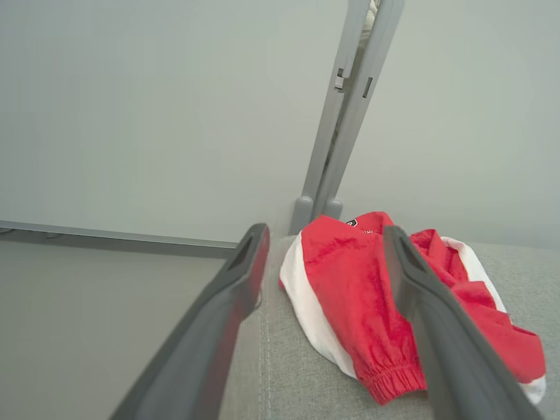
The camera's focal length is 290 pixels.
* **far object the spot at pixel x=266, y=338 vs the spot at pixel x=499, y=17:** the spot at pixel x=499, y=17
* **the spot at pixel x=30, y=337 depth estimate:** 55.1 cm
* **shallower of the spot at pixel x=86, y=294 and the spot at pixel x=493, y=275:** the spot at pixel x=493, y=275
